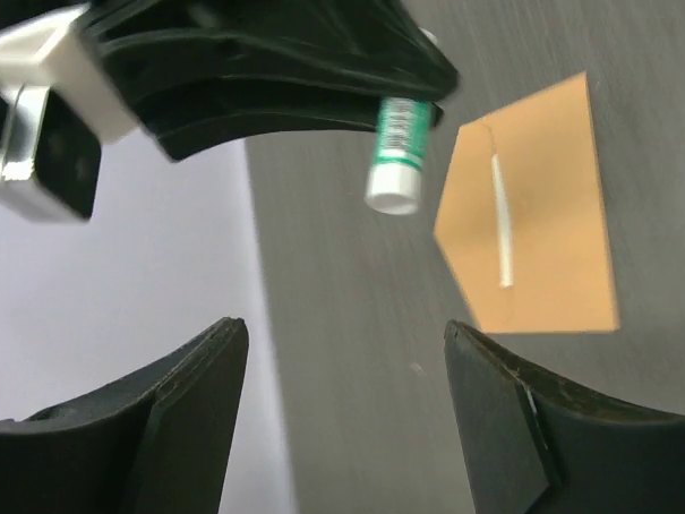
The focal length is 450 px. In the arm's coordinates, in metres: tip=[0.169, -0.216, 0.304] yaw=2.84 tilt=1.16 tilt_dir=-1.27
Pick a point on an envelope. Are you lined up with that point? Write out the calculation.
Envelope: at (521, 234)
Where the gripper would land if lowered vertically: (654, 293)
Error right in the image ~ -0.107 m
Error up in the image ~ 0.049 m
Image right, in the arm's axes = (cos(yaw), sin(yaw)) = (cos(2.84), sin(2.84)) = (-0.955, 0.297)
Image up, in the arm's axes = (-sin(yaw), cos(yaw)) = (-0.297, -0.955)
Move = error right * image right + error up * image up = -0.107 * (-0.955, 0.297) + 0.049 * (-0.297, -0.955) = (0.088, -0.079) m
Target = tip + move = (0.169, -0.216) + (0.088, -0.079) = (0.257, -0.295) m
Length of the move = sqrt(0.088**2 + (-0.079)**2) = 0.118 m
Lined up (within 0.02 m)? 0.118 >= 0.02, so no
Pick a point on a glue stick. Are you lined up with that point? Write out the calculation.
Glue stick: at (403, 123)
Where the gripper would land if lowered vertically: (654, 293)
Error right in the image ~ 0.006 m (as if seen from straight overhead; perspective puts the point's pixel left of the landing spot)
Error up in the image ~ 0.071 m
Image right, in the arm's axes = (cos(yaw), sin(yaw)) = (cos(2.84), sin(2.84)) = (-0.955, 0.297)
Image up, in the arm's axes = (-sin(yaw), cos(yaw)) = (-0.297, -0.955)
Move = error right * image right + error up * image up = 0.006 * (-0.955, 0.297) + 0.071 * (-0.297, -0.955) = (-0.027, -0.066) m
Target = tip + move = (0.169, -0.216) + (-0.027, -0.066) = (0.142, -0.282) m
Length of the move = sqrt((-0.027)**2 + (-0.066)**2) = 0.071 m
Lined up (within 0.02 m)? 0.071 >= 0.02, so no
